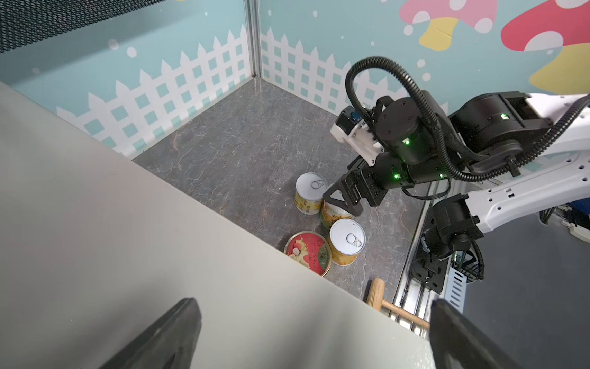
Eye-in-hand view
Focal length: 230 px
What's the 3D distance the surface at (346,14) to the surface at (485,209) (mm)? roughly 562 mm
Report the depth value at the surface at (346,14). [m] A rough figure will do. Close to 0.62 m.
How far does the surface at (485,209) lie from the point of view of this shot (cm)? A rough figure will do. Maybe 38 cm.
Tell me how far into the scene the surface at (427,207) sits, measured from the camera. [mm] Roughly 584 mm.
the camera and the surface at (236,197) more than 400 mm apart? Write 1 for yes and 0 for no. 1
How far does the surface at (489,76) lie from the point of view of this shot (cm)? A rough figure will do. Roughly 52 cm.
